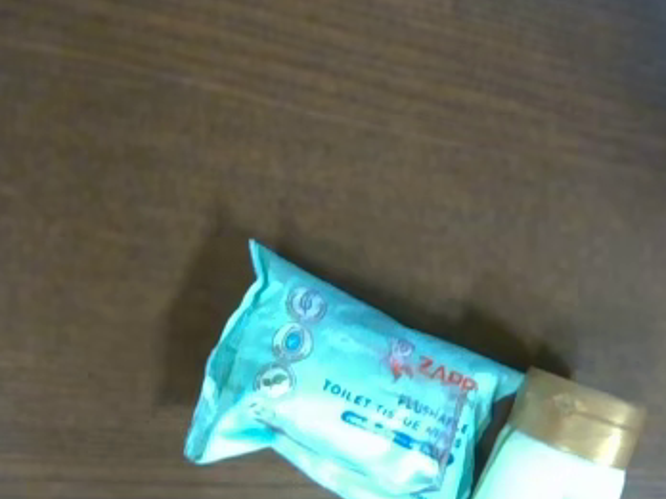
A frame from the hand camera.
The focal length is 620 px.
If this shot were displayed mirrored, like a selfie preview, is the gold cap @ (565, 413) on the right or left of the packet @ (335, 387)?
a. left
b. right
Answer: a. left
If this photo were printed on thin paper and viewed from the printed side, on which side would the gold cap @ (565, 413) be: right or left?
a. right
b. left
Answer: a. right
